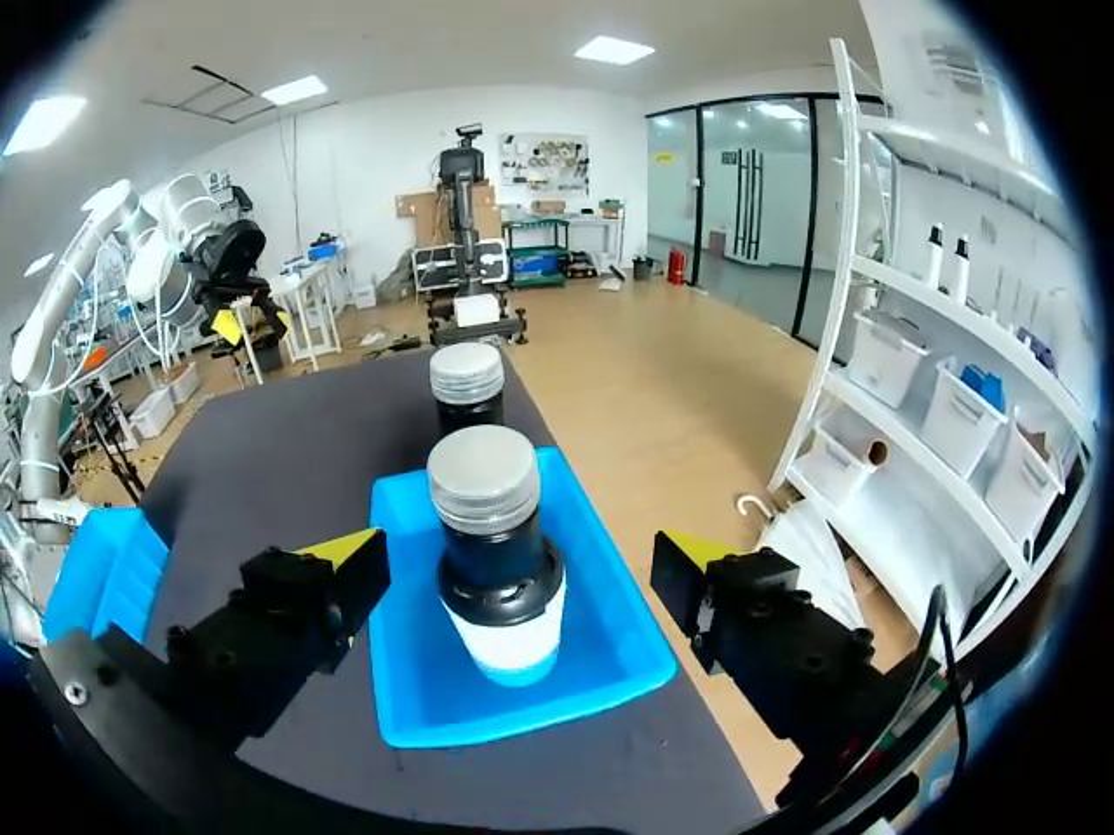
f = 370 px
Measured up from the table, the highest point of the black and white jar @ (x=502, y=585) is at 20.2 centimeters.
